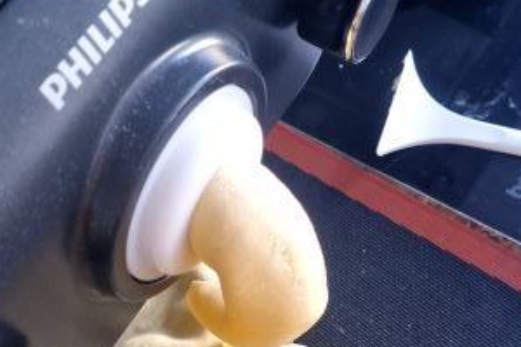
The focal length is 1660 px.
What's the distance to the silver metal ring at 367,2 from the camera position?
A) 24.8 centimetres
B) 53.1 centimetres
C) 36.3 centimetres
B)
I need to know which of the point at 342,7 and the point at 469,139 is farther from the camera.
A) the point at 469,139
B) the point at 342,7
A)
Camera-to-white plastic nozzle at 188,181 range?
A) 50.5 centimetres
B) 26.6 centimetres
A)
Find the real distance, not the image one, between the point at 342,7 and the white plastic nozzle at 188,181.
A) 17.3 centimetres
B) 3.6 centimetres
C) 37.6 centimetres
D) 7.9 centimetres
D)
Depth of the point at 26,274 from the viewer?
A) 30.0 centimetres
B) 48.3 centimetres
B)
Is the point at 164,14 out past 30 centimetres from the camera?
A) No
B) Yes
B)
